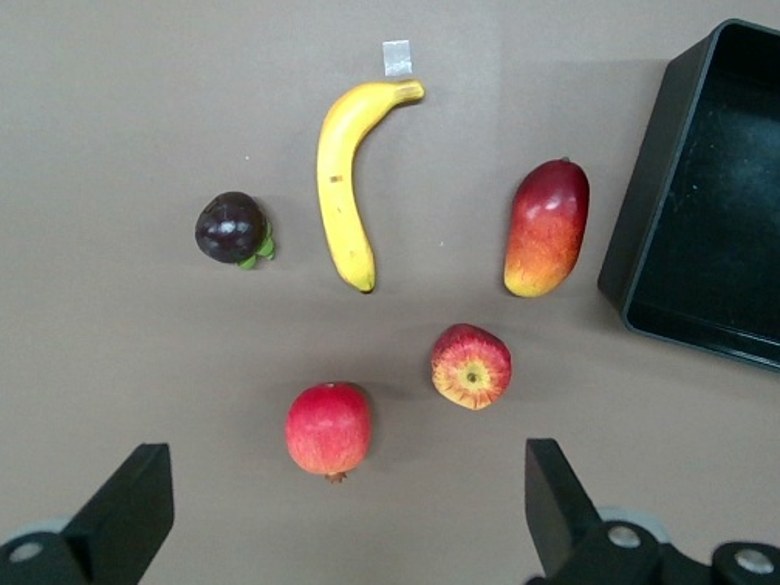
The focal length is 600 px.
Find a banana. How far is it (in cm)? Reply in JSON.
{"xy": [347, 178], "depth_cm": 51.0}
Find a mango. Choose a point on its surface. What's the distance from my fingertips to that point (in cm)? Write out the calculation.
Where the fingertips would meet: at (352, 454), depth ≈ 16.4 cm
Mango: at (545, 228), depth ≈ 48.8 cm
Forward = object depth − fingertip depth = 48.8 − 16.4 = 32.4 cm
Right of the fingertips ≈ 13.7 cm
Down from the fingertips ≈ -6.2 cm
Distance = √(forward² + right² + down²) = √(32.4² + 13.7² + (-6.2)²) = 35.7 cm
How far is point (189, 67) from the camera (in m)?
0.538
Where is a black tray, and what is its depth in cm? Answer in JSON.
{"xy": [757, 191], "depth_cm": 53.0}
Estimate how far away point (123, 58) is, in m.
0.539
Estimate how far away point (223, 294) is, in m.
0.562
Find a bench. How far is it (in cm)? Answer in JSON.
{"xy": [78, 34], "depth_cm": 53.8}
